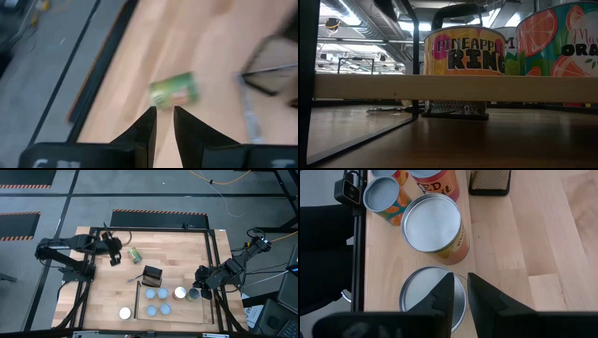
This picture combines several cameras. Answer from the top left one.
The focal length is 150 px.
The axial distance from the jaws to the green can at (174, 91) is 8 inches.
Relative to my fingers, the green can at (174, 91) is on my right.
